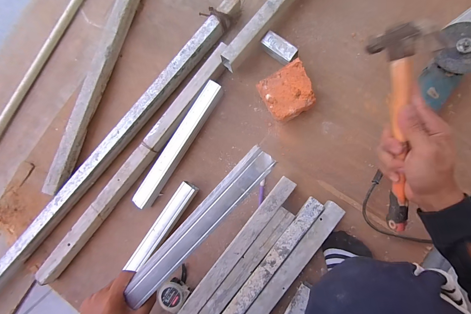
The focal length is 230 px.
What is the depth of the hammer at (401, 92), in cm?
30.2
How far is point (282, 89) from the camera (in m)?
0.512
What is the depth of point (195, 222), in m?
0.329
